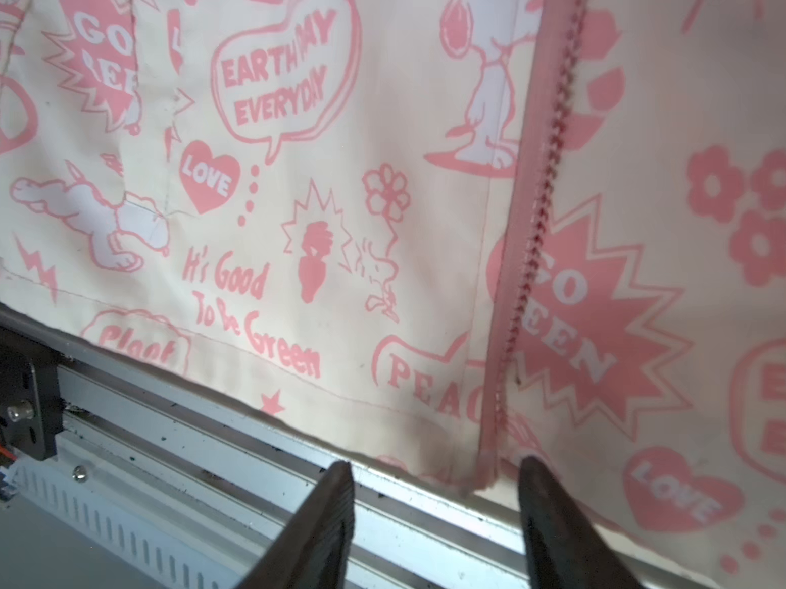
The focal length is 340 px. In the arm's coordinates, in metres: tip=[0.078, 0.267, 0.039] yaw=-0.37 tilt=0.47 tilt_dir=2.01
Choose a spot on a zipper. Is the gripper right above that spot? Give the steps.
Zipper: pixel (558, 34)
Spot straight below the gripper: (454, 447)
Error right in the picture ≈ 0.026 m
Error up in the picture ≈ 0.112 m
Picture right, in the arm's axes = (cos(yaw), sin(yaw)) = (cos(-0.37), sin(-0.37)) = (0.932, -0.362)
Picture up, in the arm's axes = (-sin(yaw), cos(yaw)) = (0.362, 0.932)
Move = error right × picture right + error up × picture up = 0.026 × (0.932, -0.362) + 0.112 × (0.362, 0.932) = (0.065, 0.095) m
New position = tip + move = (0.078, 0.267) + (0.065, 0.095) = (0.143, 0.362) m
Distance to move = √(0.065² + 0.095²) = 0.115 m
Lined up (within 0.02 m)? 0.115 ≥ 0.02, so no
